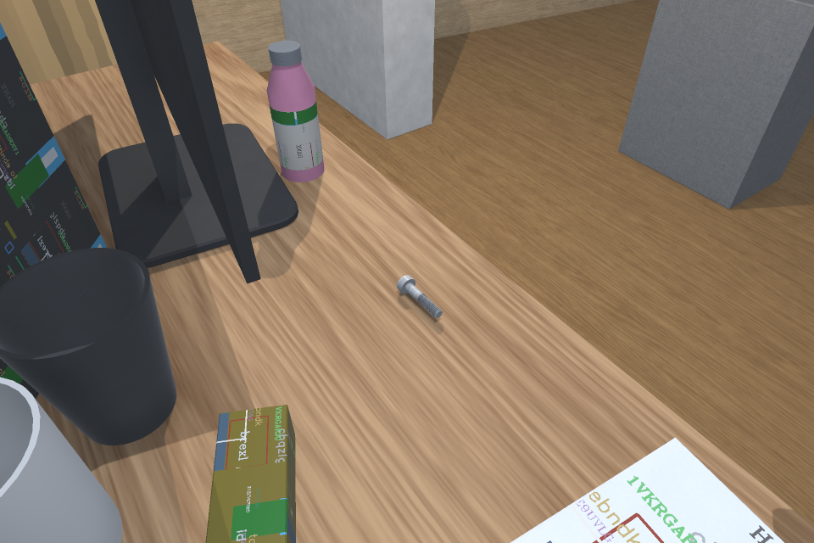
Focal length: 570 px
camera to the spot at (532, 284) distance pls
about 1.712 m
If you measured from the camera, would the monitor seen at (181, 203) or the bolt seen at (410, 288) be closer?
the bolt
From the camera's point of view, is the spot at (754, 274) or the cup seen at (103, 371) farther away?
the spot at (754, 274)
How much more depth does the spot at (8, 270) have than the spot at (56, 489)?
about 0.107 m
